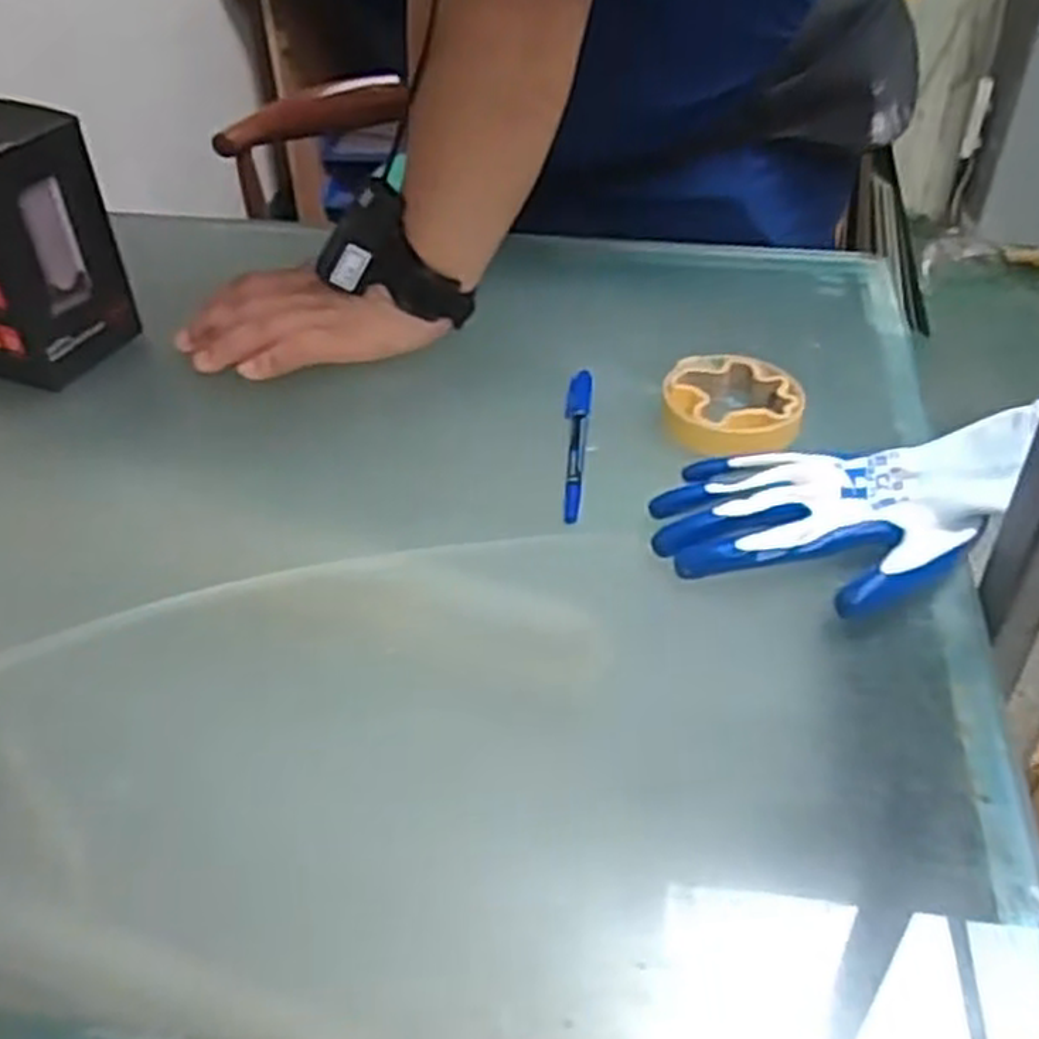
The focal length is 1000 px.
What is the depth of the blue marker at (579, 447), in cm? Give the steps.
Opposite edges: (582, 369), (566, 525)
Actual size parallel to the image plane ~ 9.2 cm
Size in the image = sqrt((582 - 566)**2 + (525 - 369)**2) = 157 px
Depth = focal length * actual size / size in the image = 1000 * 9.2 / 157 = 58.6 cm
